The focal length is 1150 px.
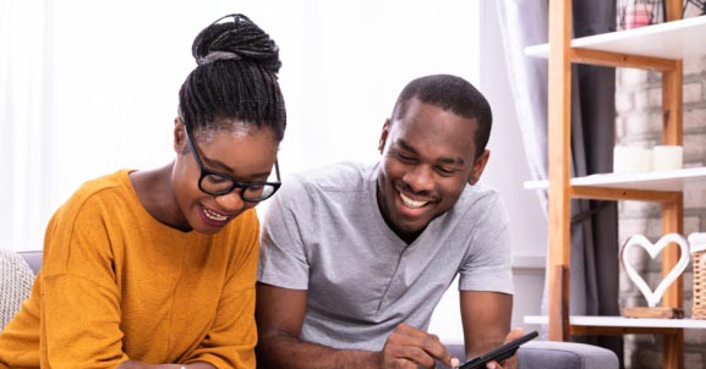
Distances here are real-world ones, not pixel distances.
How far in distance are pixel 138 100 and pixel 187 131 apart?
1.50m

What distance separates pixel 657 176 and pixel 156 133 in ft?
4.62

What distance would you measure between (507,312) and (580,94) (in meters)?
1.71

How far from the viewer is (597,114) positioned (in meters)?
3.70

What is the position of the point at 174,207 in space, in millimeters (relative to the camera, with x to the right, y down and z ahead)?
(-277, 35, 1779)

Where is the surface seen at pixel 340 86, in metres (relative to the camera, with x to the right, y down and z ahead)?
(-0.04, -0.31, 3.67)

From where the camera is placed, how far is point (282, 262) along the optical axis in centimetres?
200

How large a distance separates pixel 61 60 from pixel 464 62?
1.47m

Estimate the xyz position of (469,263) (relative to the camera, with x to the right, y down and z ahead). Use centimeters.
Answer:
(22, 15, 219)

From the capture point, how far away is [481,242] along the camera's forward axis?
2177 mm

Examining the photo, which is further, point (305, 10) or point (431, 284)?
point (305, 10)

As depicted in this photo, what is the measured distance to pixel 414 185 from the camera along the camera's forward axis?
1.95 meters

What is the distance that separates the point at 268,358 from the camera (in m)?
1.99

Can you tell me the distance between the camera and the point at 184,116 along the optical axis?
1.74 metres

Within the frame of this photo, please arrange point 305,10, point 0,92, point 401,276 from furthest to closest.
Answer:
point 305,10 > point 0,92 > point 401,276

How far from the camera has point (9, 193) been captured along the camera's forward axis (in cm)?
295

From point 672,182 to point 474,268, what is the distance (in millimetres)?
1405

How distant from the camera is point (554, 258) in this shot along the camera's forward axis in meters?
3.38

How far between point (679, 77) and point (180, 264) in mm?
2343

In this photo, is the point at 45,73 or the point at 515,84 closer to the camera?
the point at 45,73

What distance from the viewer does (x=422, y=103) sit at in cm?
198

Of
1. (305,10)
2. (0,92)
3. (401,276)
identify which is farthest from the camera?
(305,10)

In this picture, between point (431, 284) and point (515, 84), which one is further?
point (515, 84)
